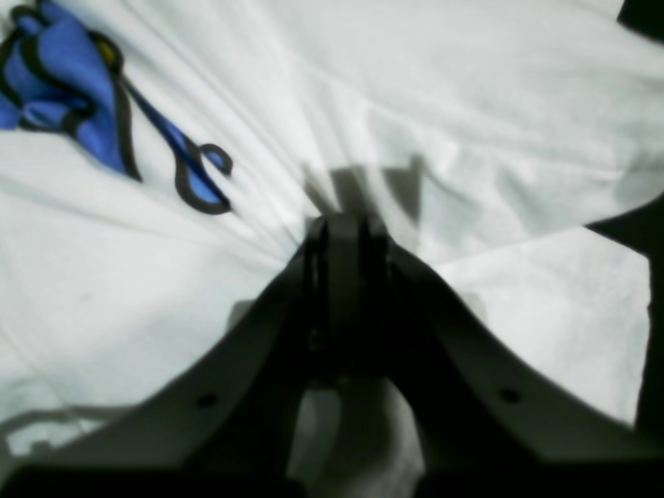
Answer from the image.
What distance is the spot at pixel (602, 277) from the camera at? Tell me briefly. Answer: Depth: 12.3 centimetres.
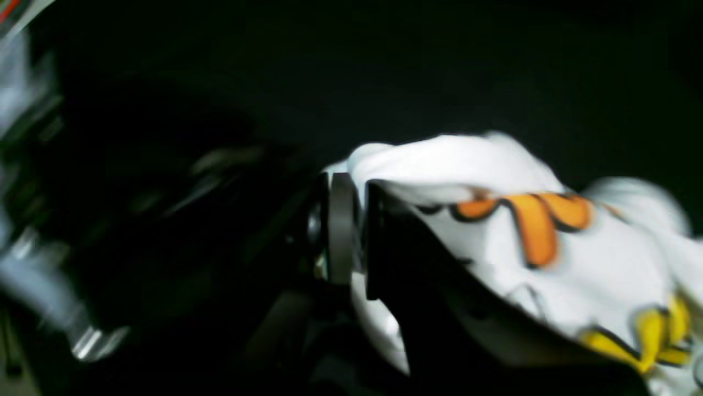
What distance is the spot at pixel (436, 20) from the camera at? Tell me briefly. Answer: Depth: 28.8 centimetres.
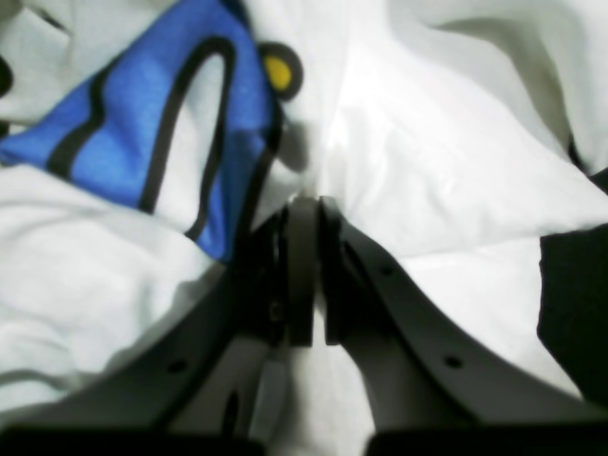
What distance is the spot at pixel (598, 384) from the camera at? Tell me briefly. Answer: Depth: 13.2 centimetres.
